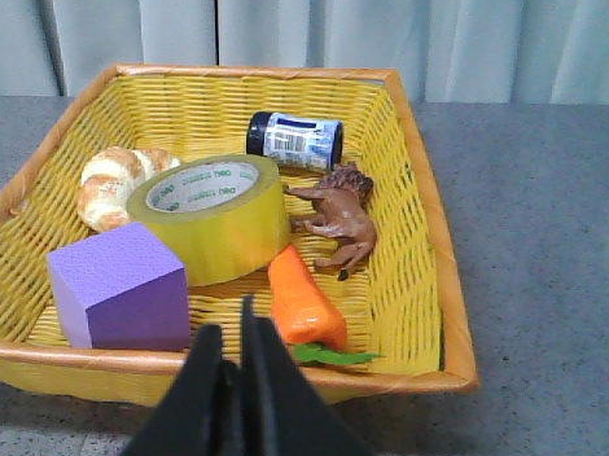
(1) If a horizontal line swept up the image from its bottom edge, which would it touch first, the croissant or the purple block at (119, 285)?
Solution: the purple block
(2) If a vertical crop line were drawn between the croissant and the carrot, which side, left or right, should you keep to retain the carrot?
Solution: right
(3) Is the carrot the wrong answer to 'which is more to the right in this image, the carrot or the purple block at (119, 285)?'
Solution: no
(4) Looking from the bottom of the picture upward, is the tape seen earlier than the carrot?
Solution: no
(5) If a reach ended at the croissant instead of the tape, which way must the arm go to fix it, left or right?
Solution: right
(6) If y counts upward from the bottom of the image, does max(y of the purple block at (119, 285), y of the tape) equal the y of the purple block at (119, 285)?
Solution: no
